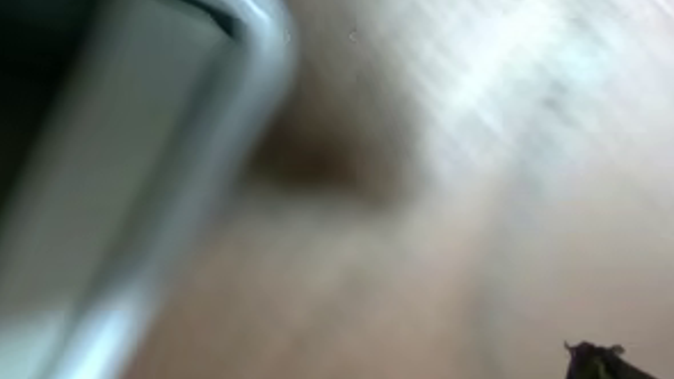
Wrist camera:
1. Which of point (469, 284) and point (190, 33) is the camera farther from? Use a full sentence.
Comparing point (190, 33) and point (469, 284), the more distant object is point (469, 284).
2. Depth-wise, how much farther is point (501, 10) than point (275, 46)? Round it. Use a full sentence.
From the viewpoint, point (501, 10) is farther than point (275, 46) by approximately 2 cm.
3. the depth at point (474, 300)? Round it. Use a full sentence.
Along the camera's viewing axis, point (474, 300) is 14 cm out.
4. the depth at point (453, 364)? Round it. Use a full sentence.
Measured from the camera, point (453, 364) is 15 cm away.
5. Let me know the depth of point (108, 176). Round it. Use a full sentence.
Relative to the camera, point (108, 176) sits at a depth of 9 cm.
